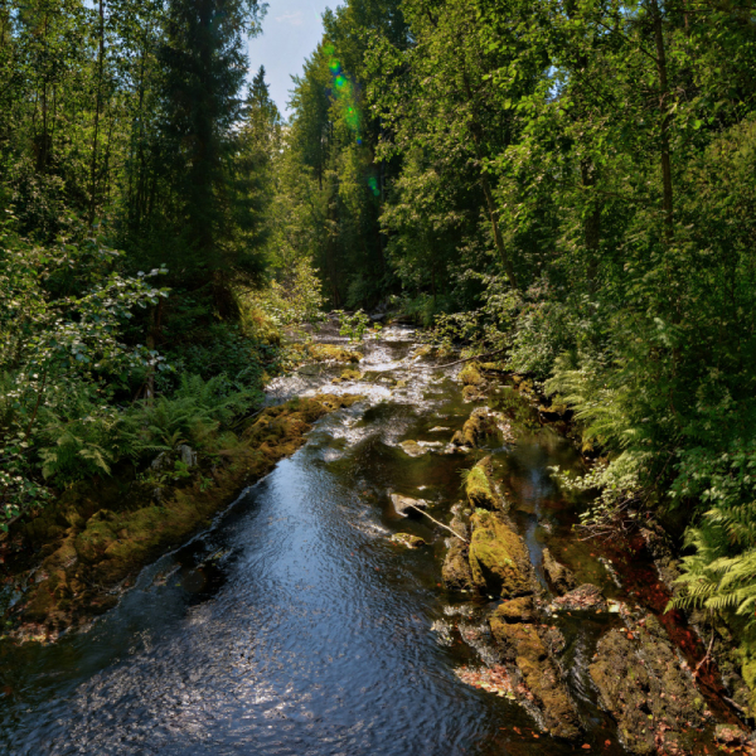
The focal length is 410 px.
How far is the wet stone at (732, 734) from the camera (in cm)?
319.7
